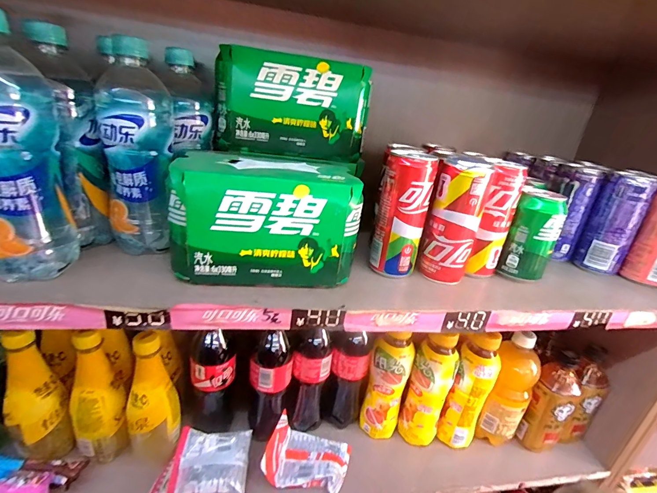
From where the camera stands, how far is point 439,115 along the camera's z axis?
2.102 feet

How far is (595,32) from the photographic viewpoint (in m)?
0.566

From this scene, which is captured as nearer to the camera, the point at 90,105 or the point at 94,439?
the point at 90,105

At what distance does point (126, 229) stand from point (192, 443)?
0.318 m

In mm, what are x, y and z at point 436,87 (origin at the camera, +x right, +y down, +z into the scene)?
(196, -289, 620)

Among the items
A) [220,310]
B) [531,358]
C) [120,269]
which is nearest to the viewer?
[220,310]

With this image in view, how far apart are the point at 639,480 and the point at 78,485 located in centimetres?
114.2

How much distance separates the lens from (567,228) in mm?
515

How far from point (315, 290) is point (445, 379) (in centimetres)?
27.4

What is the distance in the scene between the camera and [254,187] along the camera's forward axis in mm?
316

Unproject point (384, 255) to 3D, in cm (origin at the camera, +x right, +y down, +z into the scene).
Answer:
(6.7, 1.1, 41.0)

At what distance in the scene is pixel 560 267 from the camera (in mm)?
543

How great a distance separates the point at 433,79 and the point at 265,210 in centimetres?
46.6

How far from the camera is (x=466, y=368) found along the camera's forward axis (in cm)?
51.2

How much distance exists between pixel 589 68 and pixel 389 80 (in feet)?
1.142

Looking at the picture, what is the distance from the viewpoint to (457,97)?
24.89 inches

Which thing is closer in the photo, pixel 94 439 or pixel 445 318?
pixel 445 318

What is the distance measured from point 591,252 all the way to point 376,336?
0.344 meters

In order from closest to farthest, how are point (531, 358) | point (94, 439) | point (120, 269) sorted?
point (120, 269)
point (94, 439)
point (531, 358)

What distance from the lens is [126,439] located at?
0.510 metres

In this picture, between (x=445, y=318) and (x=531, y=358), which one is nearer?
(x=445, y=318)

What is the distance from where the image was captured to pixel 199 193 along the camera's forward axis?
31.4 cm

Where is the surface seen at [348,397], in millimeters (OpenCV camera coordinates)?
(34, 252, 572)
